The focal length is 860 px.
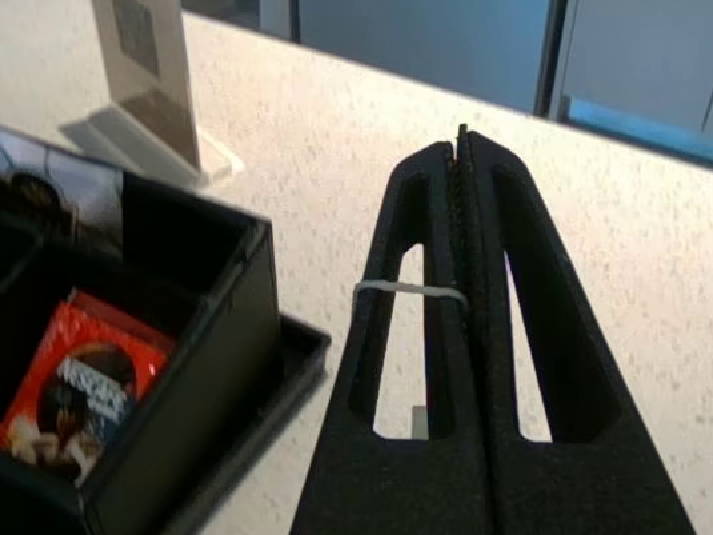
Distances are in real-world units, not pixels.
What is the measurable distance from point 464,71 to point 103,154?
1271 millimetres

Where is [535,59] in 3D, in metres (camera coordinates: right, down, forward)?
(0.334, -0.390, 1.578)

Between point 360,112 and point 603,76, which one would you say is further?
point 603,76

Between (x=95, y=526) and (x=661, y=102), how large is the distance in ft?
4.838

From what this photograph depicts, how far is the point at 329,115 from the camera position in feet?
1.756

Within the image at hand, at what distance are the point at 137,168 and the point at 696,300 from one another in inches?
12.21

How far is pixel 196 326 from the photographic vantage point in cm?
30.6

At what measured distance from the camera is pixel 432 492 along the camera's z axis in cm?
7.6

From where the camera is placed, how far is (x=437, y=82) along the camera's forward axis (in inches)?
68.18

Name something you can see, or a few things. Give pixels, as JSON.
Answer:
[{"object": "thin white string", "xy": [411, 288]}]

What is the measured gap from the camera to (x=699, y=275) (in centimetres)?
43.2

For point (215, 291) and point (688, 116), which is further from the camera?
point (688, 116)

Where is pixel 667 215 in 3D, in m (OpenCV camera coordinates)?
(0.171, -0.029, 0.466)

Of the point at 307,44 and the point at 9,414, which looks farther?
the point at 307,44

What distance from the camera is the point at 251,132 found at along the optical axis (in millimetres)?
525

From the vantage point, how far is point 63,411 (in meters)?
0.331

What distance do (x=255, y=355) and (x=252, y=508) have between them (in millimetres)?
59

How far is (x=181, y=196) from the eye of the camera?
33.9 cm
